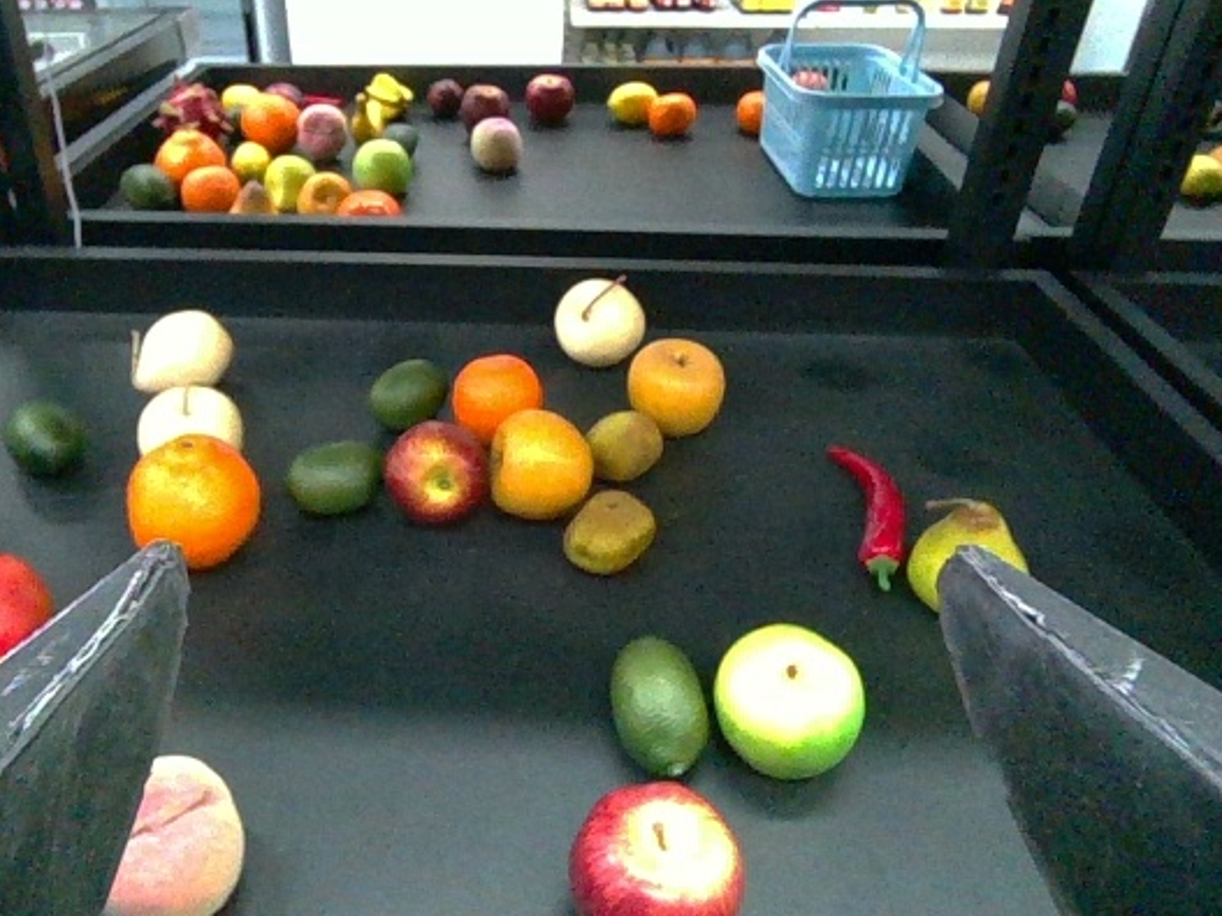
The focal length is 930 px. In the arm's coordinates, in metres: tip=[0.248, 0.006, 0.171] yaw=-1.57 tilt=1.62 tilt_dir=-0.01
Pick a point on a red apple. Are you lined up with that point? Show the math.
Red apple: at (657, 852)
Going straight down, the gripper lands: below the image
Gap right in the image: about 0.064 m
Gap up in the image: about 0.195 m
Image right, in the arm's axes = (cos(yaw), sin(yaw)) = (cos(-1.57), sin(-1.57)) = (0.001, -1.000)
Image up, in the arm's axes = (-sin(yaw), cos(yaw)) = (1.000, 0.001)
Move = gap right * image right + gap up * image up = 0.064 * (0.001, -1.000) + 0.195 * (1.000, 0.001) = (0.195, -0.064) m
Target = tip + move = (0.248, 0.006) + (0.195, -0.064) = (0.443, -0.058) m
Distance to move = sqrt(0.195^2 + (-0.064)^2) = 0.205 m
Lined up (within 0.02 m)? 0.205 >= 0.02, so no
